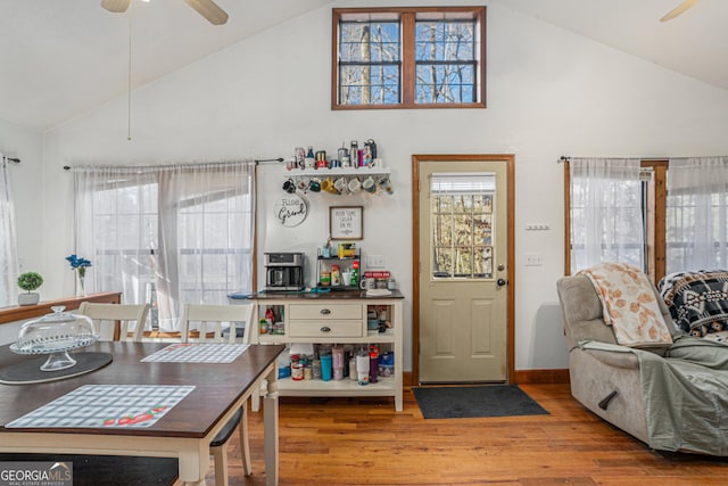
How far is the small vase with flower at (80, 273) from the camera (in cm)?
283.0
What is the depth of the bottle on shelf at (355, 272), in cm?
302.7
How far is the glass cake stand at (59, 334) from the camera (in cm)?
142.3
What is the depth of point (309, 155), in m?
3.033
